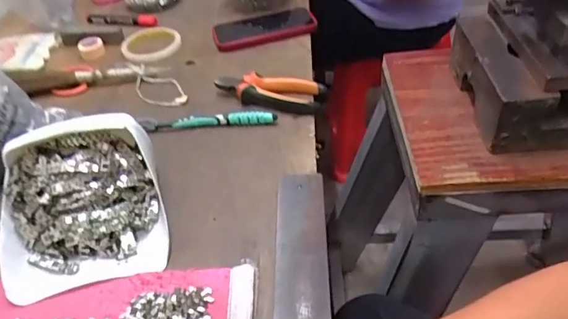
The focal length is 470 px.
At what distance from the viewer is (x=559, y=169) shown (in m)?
0.55

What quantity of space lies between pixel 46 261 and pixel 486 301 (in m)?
0.40

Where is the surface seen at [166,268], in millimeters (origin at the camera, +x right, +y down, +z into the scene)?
(-113, 105, 455)

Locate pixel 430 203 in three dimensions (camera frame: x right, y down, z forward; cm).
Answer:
(17.7, 5.3, 57.1)

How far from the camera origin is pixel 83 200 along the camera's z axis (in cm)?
46.5

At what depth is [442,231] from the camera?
608 mm

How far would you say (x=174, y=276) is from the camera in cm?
43.5

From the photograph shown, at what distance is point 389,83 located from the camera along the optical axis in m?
0.72

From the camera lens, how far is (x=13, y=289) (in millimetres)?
436

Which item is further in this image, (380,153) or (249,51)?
(380,153)

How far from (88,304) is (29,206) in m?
0.12

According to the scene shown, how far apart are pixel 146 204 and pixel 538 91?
1.501 feet

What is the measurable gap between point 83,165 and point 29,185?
0.06 m

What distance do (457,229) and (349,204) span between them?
403 millimetres

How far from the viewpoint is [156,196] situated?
0.49m

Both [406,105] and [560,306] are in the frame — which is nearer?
[560,306]

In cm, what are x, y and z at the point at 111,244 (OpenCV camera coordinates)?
(-17.0, 8.4, 46.4)

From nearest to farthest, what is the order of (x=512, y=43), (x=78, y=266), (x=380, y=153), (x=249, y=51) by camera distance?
(x=78, y=266) < (x=512, y=43) < (x=249, y=51) < (x=380, y=153)

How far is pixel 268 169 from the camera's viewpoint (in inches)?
21.71

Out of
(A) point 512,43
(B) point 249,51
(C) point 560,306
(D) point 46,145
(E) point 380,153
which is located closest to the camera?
(C) point 560,306

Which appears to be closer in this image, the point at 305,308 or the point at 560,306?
the point at 560,306

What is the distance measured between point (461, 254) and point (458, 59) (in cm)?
27.0

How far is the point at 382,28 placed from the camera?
1177 millimetres
